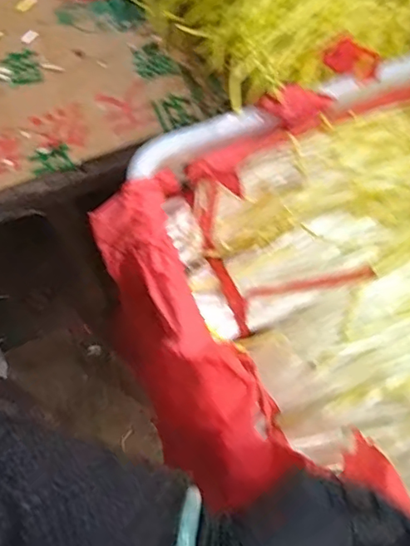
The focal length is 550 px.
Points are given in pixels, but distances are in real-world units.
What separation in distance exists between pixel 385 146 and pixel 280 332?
222 millimetres

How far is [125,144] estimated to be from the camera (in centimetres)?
52.9

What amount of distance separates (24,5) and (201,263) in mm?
338

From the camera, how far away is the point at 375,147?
0.576m

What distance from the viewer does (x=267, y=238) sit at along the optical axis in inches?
22.11

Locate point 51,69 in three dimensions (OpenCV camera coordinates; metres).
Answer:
(-0.160, -0.214, 0.533)

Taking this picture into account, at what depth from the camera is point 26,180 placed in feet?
1.678

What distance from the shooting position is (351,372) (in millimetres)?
551

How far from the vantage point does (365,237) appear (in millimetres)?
561

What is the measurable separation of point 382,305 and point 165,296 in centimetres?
21.8

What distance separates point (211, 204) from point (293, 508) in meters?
0.318

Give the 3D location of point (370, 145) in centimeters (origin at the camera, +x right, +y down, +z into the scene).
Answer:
(17.2, -13.8, 57.6)

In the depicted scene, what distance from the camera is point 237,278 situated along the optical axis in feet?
1.793

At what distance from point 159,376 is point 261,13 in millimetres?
331

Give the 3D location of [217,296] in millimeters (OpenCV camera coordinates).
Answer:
(10, 18, 543)

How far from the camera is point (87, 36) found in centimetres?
54.5

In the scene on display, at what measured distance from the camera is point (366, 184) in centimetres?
57.1

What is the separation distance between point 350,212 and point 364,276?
0.219 ft
